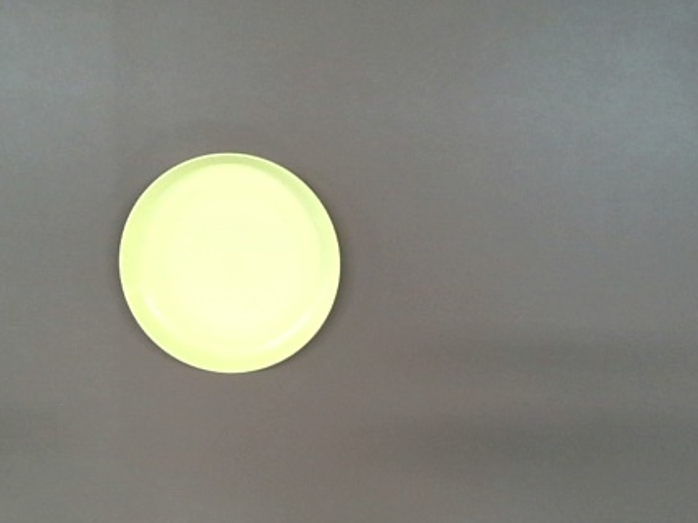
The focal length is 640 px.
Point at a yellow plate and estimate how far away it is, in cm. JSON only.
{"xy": [229, 252], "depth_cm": 54.3}
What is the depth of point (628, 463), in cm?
59.1
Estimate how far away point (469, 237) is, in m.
0.544
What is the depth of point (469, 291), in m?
0.555
